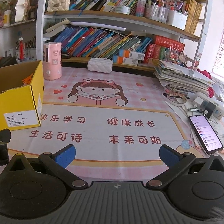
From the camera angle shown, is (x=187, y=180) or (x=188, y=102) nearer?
(x=187, y=180)

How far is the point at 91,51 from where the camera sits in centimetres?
70.5

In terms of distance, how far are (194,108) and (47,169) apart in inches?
20.75

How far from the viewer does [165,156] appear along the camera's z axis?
110 millimetres

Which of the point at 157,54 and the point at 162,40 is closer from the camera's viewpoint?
the point at 162,40

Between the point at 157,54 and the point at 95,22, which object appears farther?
the point at 157,54

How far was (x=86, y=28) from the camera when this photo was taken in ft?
2.040

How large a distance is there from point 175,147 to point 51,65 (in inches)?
21.09

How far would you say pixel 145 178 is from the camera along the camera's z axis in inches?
8.87

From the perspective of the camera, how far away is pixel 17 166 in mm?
65

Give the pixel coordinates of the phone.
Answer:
[205, 132]

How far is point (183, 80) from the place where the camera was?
0.508 m

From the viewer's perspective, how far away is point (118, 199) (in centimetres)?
4.5

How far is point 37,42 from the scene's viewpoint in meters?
0.567

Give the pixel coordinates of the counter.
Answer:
(121,107)

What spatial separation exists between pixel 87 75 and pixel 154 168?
496mm

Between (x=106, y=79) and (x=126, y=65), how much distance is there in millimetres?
191

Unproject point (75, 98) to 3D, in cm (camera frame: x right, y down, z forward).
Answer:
(-12.3, -4.4, 41.9)

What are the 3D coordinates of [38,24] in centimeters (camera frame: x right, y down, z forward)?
(-40.6, -47.8, 50.6)
